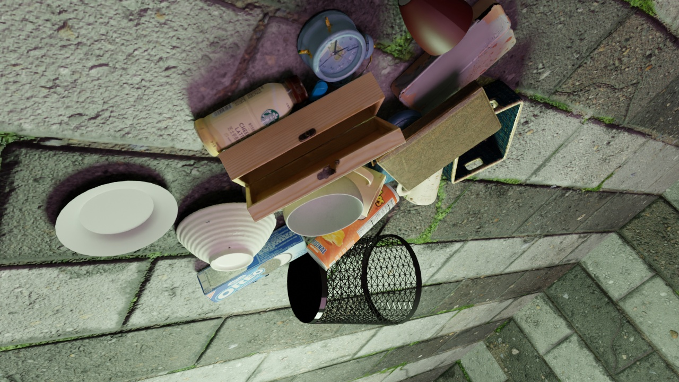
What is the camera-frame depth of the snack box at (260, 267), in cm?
99.5
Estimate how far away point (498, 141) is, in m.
0.965
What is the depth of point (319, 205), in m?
0.782
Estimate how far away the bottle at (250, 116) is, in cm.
69.3
